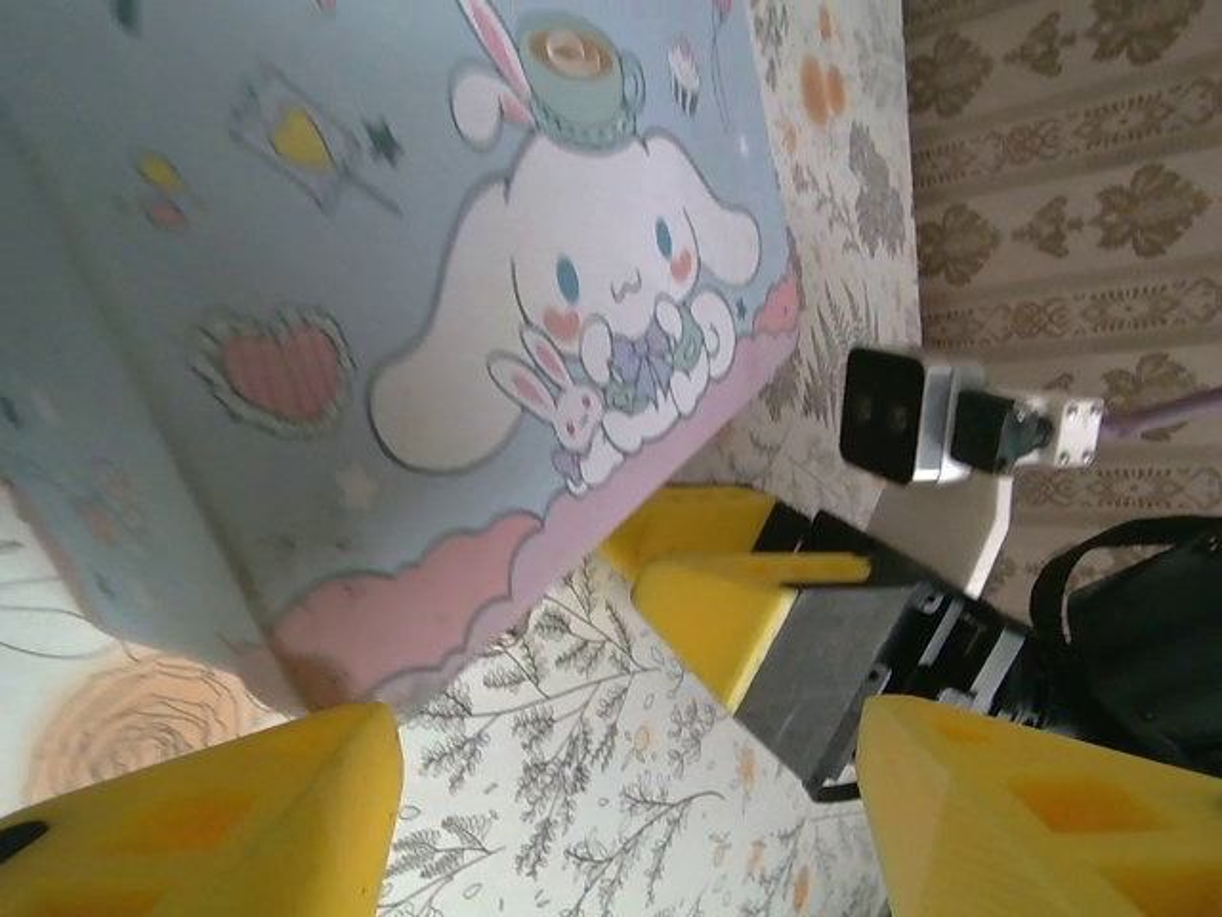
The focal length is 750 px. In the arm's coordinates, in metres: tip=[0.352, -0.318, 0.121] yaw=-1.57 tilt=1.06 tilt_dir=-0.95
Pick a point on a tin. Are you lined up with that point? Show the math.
Tin: pixel (478, 287)
Going straight down, the gripper lands at: (220, 653)
Offset right in the picture ≈ -0.002 m
Offset up in the picture ≈ 0.062 m
Picture right, in the arm's axes = (cos(yaw), sin(yaw)) = (cos(-1.57), sin(-1.57)) = (0.001, -1.000)
Picture up, in the arm's axes = (-sin(yaw), cos(yaw)) = (1.000, 0.001)
Move = offset right × picture right + offset up × picture up = -0.002 × (0.001, -1.000) + 0.062 × (1.000, 0.001) = (0.062, 0.002) m
New position = tip + move = (0.352, -0.318) + (0.062, 0.002) = (0.414, -0.316) m
Distance to move = √(0.062² + 0.002²) = 0.062 m
Lined up (within 0.02 m)? 0.062 ≥ 0.02, so no
